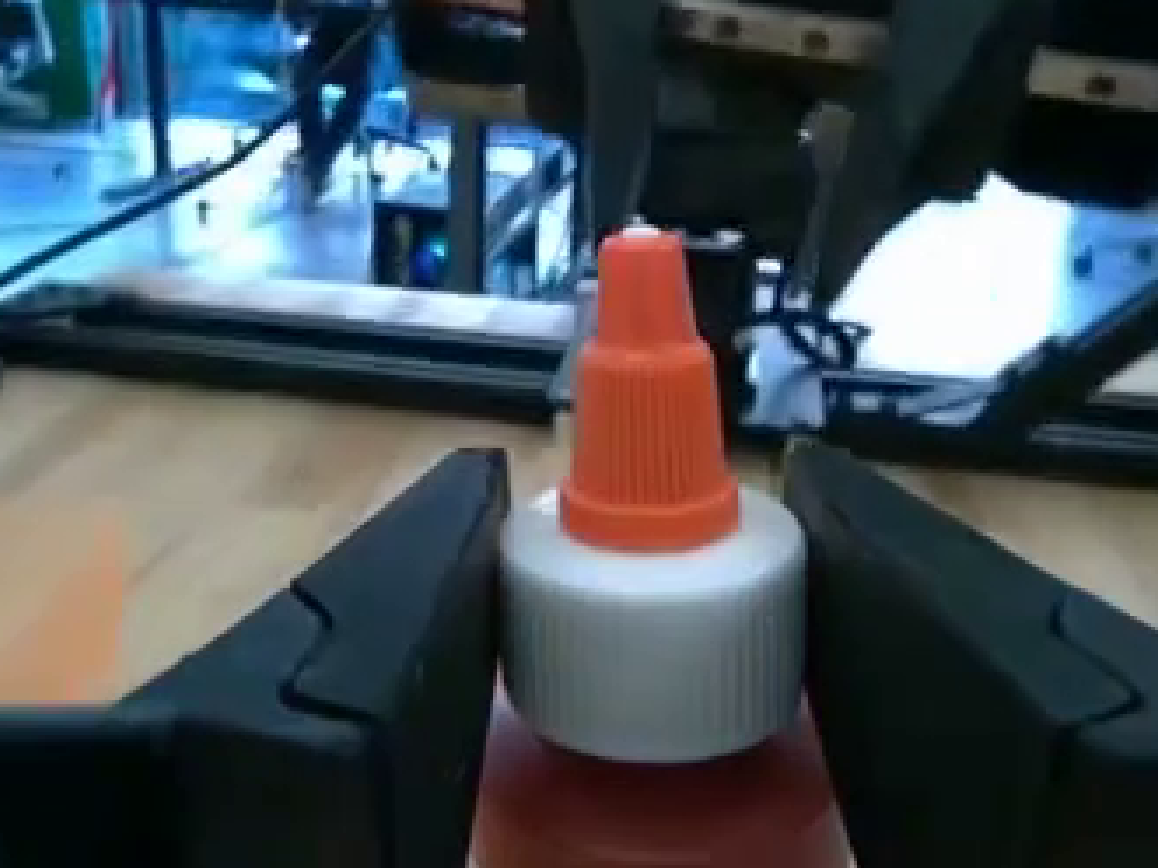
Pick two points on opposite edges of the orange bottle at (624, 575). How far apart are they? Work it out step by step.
Real span ≈ 2.4 cm
Endpoints: (505, 575), (802, 575)
Apparent span = 802 - 505 = 297 px
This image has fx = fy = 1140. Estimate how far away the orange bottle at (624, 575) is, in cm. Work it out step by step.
Depth = focal length × real span / apparent span = 1140 × 2.4 / 297 = 9.2 cm
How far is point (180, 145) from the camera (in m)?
4.424
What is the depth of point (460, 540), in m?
0.083
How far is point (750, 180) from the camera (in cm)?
28.0
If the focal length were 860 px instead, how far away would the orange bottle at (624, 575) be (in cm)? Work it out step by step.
Depth = focal length × real span / apparent span = 860 × 2.4 / 297 = 6.9 cm
